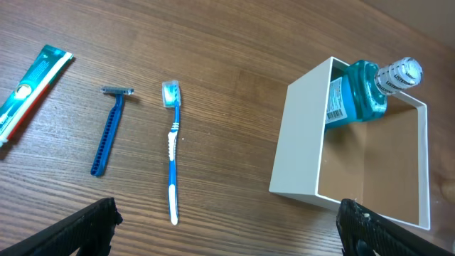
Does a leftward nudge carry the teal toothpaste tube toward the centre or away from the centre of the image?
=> Away from the centre
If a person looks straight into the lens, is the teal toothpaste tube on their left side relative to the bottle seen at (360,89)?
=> No
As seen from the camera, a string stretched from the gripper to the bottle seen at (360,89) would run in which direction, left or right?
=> Right
